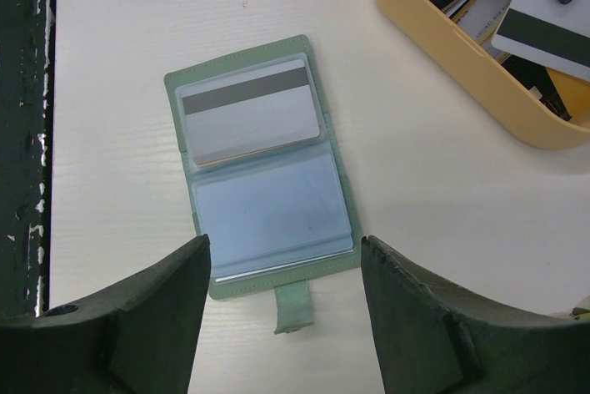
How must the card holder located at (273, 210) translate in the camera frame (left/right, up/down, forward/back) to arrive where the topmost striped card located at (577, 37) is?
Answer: 0.177 m right / 0.101 m up / 0.024 m back
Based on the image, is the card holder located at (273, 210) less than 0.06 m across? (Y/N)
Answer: N
